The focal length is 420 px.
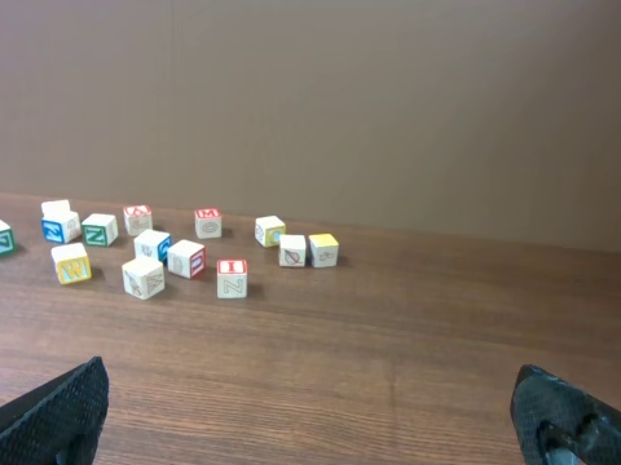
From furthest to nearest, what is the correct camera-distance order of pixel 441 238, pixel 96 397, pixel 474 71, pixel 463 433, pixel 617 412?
pixel 441 238 > pixel 474 71 > pixel 463 433 > pixel 96 397 > pixel 617 412

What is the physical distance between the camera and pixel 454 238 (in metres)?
0.635

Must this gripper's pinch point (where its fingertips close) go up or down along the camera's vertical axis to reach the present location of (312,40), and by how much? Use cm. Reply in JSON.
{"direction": "up", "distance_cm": 28.1}

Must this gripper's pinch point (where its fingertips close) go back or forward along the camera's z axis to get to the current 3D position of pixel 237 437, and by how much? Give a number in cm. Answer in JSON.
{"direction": "forward", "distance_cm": 19.8}

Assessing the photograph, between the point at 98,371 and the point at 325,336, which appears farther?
the point at 325,336

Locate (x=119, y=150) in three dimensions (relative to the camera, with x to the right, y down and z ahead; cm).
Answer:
(-28.0, -12.1, 61.3)

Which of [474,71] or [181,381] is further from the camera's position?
[474,71]

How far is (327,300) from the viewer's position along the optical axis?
1.504 feet

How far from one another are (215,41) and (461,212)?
0.421m

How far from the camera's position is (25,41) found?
555 millimetres

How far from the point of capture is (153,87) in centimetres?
57.2

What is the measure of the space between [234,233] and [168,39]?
26.9cm

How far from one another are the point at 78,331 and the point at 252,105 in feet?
1.169

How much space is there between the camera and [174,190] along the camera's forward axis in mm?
637

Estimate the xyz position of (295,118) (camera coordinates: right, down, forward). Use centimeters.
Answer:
(-2.1, -15.9, 58.1)

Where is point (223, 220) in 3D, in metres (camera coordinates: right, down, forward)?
(-0.129, -0.018, 0.623)

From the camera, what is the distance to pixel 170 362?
0.353 metres

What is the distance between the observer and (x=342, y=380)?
1.155ft

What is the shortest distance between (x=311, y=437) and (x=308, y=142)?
403 mm

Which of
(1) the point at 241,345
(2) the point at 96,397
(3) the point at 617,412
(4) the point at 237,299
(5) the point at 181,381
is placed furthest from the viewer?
(4) the point at 237,299

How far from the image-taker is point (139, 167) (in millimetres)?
624

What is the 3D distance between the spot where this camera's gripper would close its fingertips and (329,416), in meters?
0.247

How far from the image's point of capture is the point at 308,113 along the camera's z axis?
57.7 cm

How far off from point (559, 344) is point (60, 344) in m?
0.473

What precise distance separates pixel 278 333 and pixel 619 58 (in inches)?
21.39

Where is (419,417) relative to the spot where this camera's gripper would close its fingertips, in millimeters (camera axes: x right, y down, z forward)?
(84, 108, 227)

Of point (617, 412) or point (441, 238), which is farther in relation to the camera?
point (441, 238)
